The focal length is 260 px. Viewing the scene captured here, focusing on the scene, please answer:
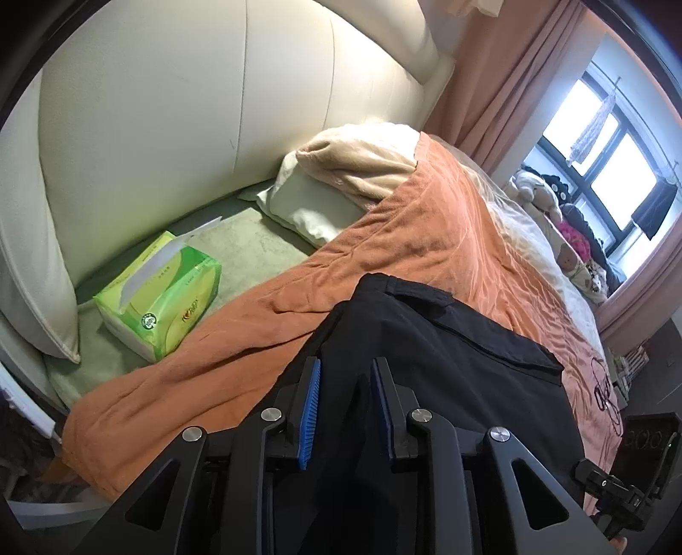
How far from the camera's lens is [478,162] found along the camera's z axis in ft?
4.071

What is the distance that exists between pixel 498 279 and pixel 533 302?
8.84 inches

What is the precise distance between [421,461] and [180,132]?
1.210 feet

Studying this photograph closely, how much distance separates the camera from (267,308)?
0.312m

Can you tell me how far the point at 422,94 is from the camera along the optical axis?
3.293 ft

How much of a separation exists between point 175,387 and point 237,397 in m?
0.065

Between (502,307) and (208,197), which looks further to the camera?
(502,307)

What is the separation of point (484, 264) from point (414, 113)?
93.2 centimetres

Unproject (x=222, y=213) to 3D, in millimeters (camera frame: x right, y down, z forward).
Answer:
(-210, -144, 410)

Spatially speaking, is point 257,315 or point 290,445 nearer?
point 290,445

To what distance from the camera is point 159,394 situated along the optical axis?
19.4 cm

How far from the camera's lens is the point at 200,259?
0.847 feet

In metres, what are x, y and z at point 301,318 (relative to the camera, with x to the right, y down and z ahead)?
(-0.052, 0.028, 0.327)

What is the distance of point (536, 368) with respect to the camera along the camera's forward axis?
0.187 m

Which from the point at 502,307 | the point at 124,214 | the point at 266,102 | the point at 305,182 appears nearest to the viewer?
the point at 124,214

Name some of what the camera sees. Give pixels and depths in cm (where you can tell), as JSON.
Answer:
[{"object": "orange blanket", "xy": [426, 239], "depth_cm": 38.6}, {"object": "cream headboard", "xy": [192, 107], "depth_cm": 21.9}, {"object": "pillow", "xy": [307, 205], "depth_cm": 42.0}, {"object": "black pants", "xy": [448, 376]}, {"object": "green tissue box", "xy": [162, 295], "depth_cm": 20.9}]

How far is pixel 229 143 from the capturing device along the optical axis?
0.310m

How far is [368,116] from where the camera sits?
0.619m
